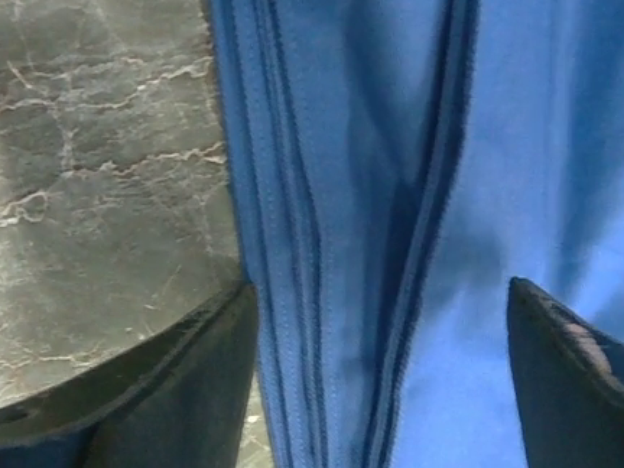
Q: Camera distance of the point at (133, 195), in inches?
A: 5.4 inches or so.
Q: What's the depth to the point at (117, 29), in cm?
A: Estimated at 12.2 centimeters.
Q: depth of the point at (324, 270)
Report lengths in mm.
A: Close to 146 millimeters.
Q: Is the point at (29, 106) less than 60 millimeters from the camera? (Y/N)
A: N.
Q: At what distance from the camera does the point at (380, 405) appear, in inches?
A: Roughly 6.4 inches from the viewpoint.
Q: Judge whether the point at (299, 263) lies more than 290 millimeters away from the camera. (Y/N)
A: N.
